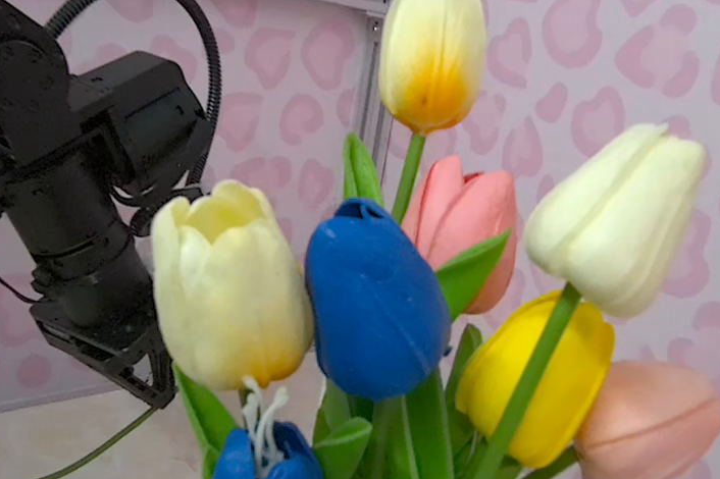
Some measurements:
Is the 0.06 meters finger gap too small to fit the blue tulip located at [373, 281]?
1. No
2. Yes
1
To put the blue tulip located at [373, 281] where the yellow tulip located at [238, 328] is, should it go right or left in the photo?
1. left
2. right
1
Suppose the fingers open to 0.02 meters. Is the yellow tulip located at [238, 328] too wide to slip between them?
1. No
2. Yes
2
